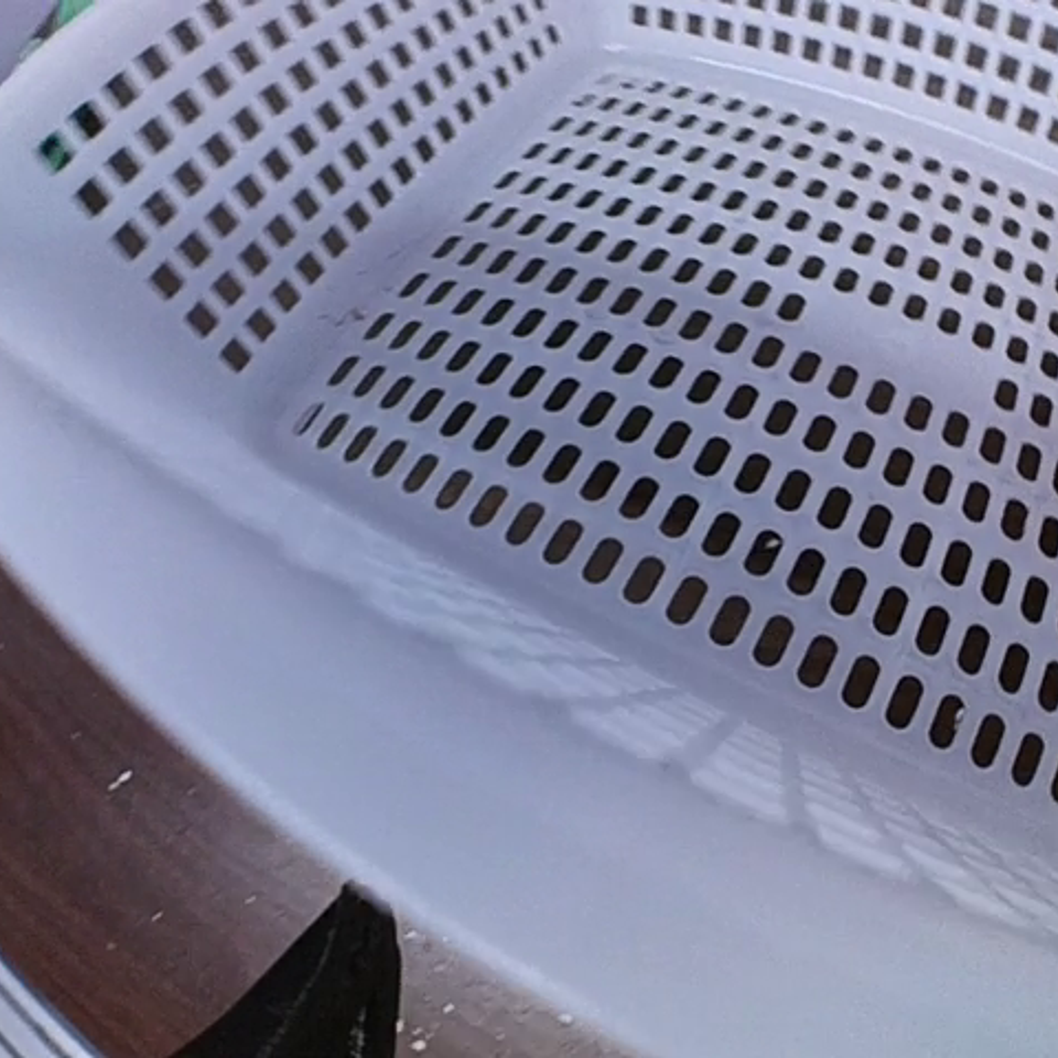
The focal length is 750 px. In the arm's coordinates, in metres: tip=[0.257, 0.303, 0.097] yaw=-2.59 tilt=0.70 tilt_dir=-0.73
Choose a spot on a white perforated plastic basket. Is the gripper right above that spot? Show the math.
White perforated plastic basket: at (818, 651)
Spot straight below the gripper: (679, 821)
Gap right in the image ≈ 0.039 m
Gap up in the image ≈ 0.044 m
Image right, in the arm's axes = (cos(yaw), sin(yaw)) = (cos(-2.59), sin(-2.59)) = (-0.852, -0.524)
Image up, in the arm's axes = (-sin(yaw), cos(yaw)) = (0.524, -0.852)
Move = gap right × image right + gap up × image up = 0.039 × (-0.852, -0.524) + 0.044 × (0.524, -0.852) = (-0.010, -0.058) m
Target = tip + move = (0.257, 0.303) + (-0.010, -0.058) = (0.247, 0.245) m
Distance to move = √((-0.010)² + (-0.058)²) = 0.059 m
Lined up (within 0.02 m)? 0.059 ≥ 0.02, so no
